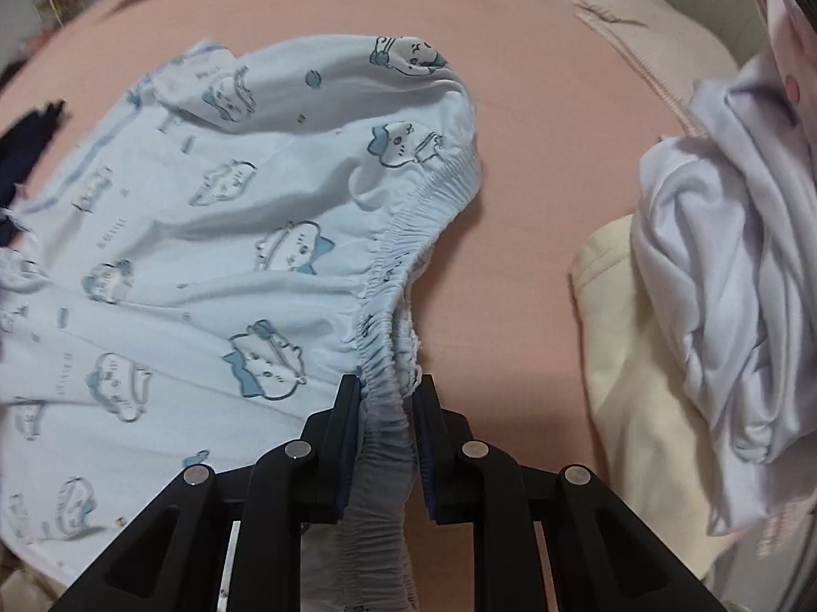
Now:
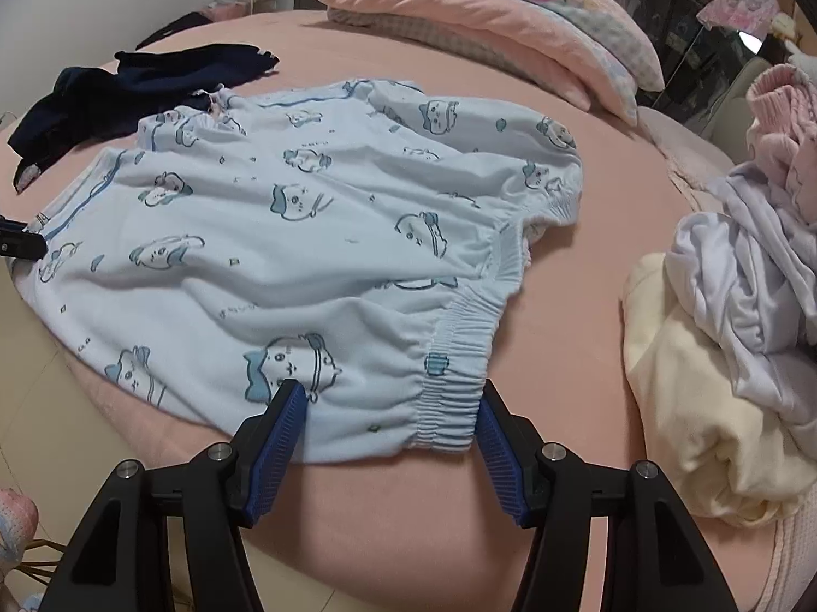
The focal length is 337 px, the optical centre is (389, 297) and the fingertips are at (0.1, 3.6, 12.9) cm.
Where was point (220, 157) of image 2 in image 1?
[33, 336]
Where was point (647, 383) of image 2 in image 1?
[616, 451]
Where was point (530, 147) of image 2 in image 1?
[371, 91]
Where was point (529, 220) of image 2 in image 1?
[405, 269]
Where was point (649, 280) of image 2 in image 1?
[611, 273]
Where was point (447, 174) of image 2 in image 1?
[266, 209]
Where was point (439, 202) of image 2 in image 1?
[269, 282]
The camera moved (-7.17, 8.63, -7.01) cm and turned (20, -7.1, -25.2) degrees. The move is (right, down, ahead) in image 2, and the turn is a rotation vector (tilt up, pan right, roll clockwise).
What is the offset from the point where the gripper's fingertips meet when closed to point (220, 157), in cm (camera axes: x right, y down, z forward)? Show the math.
Same point in image 1: (33, 336)
Lens distortion: too large to triangulate
Depth ≈ 21.9 cm
Right of the camera ≈ -13.0 cm
Down from the camera ≈ -10.7 cm
From the fingertips = (right, down, depth) − fingertips = (-13.0, -10.7, 21.9) − (0.1, 3.6, 12.9) = (-13.1, -14.3, 9.0) cm
If I closed now, would that point be between the fingertips? no
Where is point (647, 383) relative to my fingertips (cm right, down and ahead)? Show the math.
Same point in image 1: (616, 451)
Lens distortion: too large to triangulate
Depth ≈ 13.6 cm
Right of the camera ≈ 13.7 cm
Down from the camera ≈ 4.6 cm
From the fingertips = (right, down, depth) − fingertips = (13.7, 4.6, 13.6) − (0.1, 3.6, 12.9) = (13.6, 1.0, 0.7) cm
If I closed now, would that point be between the fingertips? no
